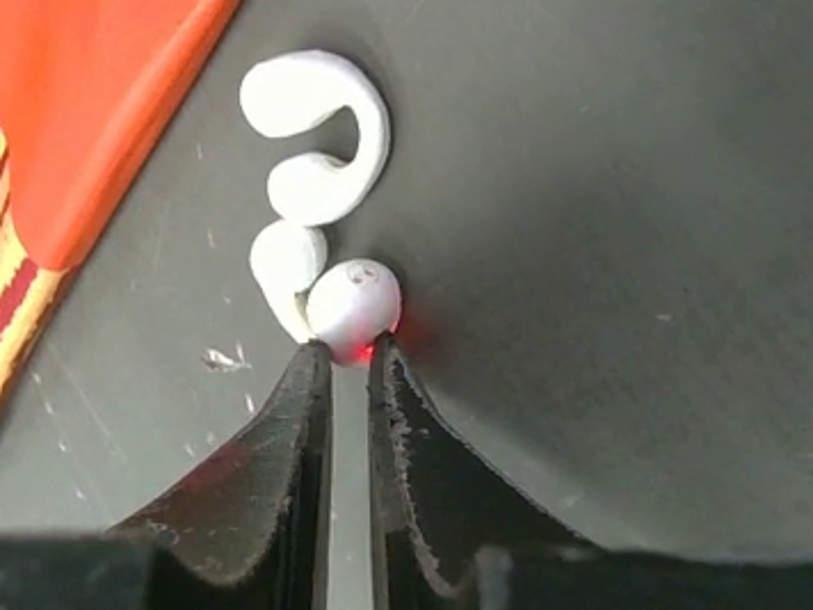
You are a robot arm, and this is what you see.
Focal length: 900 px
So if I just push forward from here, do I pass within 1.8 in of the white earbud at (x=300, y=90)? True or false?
true
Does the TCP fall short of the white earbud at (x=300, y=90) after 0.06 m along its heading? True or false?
false
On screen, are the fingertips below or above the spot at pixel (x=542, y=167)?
below
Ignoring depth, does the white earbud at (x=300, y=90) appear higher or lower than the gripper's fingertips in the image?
higher
